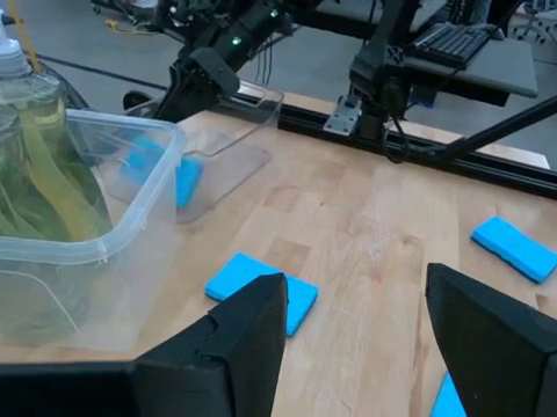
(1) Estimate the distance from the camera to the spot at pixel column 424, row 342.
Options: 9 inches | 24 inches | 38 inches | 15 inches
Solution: 15 inches
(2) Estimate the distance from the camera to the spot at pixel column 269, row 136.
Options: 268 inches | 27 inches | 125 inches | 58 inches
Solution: 27 inches
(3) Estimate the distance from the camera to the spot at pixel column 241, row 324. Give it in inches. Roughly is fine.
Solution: 3 inches
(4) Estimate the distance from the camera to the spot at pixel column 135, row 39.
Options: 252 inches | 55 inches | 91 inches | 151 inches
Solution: 151 inches
